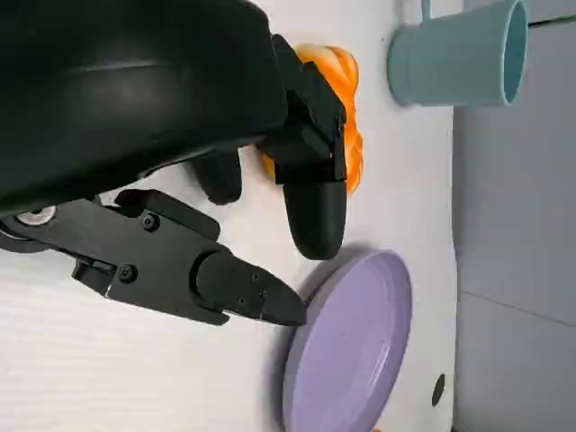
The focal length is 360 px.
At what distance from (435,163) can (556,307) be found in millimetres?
283

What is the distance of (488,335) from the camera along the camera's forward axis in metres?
0.571

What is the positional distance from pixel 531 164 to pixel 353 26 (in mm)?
311

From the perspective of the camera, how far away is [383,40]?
291 mm

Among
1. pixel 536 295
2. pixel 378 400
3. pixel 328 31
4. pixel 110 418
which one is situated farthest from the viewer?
pixel 536 295

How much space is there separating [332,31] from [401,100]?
0.104 meters

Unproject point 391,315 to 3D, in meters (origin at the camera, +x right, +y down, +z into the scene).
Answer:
(0.106, 0.106, 0.380)

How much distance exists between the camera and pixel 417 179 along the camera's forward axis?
382mm

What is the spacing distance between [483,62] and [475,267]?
0.383 metres

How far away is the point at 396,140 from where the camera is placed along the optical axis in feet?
1.096

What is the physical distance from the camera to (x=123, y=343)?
0.174 metres

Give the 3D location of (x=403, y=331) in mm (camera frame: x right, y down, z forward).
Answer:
(119, 123, 378)

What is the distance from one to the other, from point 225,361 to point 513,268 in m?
0.453

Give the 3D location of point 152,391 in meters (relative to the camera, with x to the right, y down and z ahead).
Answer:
(-0.076, 0.095, 0.190)

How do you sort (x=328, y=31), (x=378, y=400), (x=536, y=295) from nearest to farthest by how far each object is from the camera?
1. (x=328, y=31)
2. (x=378, y=400)
3. (x=536, y=295)

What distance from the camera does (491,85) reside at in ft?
0.802

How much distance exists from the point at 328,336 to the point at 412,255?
162 mm

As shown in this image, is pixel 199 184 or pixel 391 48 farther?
pixel 391 48

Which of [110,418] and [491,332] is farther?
[491,332]

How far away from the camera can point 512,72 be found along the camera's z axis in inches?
10.86

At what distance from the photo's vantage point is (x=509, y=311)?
1.740ft

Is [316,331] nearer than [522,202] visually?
Yes

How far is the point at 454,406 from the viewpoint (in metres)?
0.676
